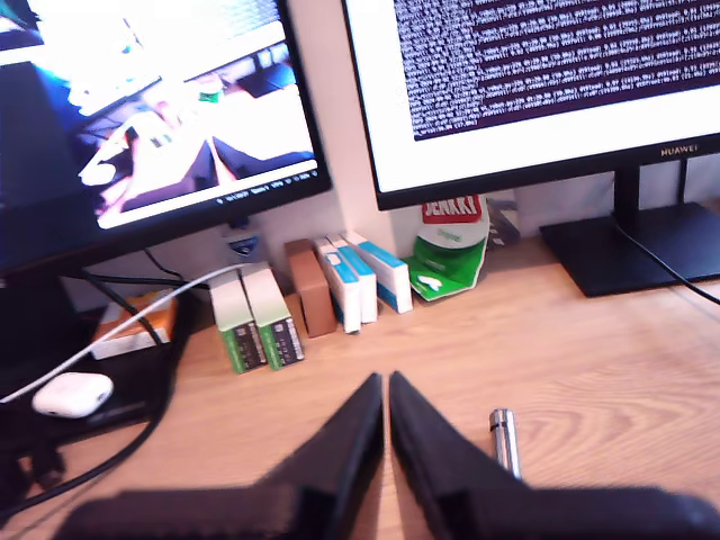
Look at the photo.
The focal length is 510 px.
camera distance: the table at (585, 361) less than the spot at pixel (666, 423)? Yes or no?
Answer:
No.
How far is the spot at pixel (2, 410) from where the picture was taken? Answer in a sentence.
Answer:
Relative to the camera, the spot at pixel (2, 410) sits at a depth of 448 mm.
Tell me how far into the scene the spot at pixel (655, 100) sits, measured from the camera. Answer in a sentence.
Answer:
Looking through the camera, the spot at pixel (655, 100) is about 446 mm away.
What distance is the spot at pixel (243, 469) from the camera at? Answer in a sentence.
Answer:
In camera coordinates, the spot at pixel (243, 469) has a depth of 365 mm.
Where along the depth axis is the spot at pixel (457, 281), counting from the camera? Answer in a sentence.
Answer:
From where the picture was taken, the spot at pixel (457, 281) is about 551 mm away.
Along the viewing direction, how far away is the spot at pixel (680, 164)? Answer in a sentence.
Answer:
The camera's distance to the spot at pixel (680, 164) comes out to 619 mm.
